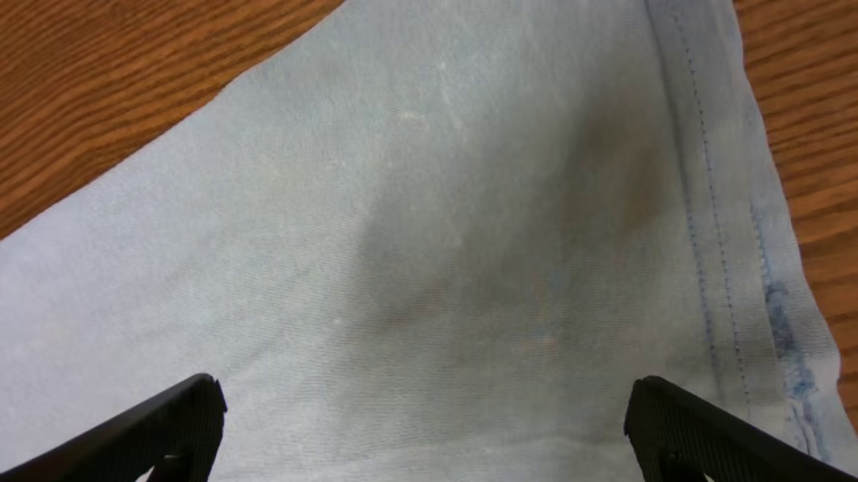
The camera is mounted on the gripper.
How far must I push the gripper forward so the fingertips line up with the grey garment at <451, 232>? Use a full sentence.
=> Measured along the approach axis, the fingertips are short of the grey garment at <451, 232> by 6.2 cm.
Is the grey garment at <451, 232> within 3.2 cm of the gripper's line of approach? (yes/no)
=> Yes
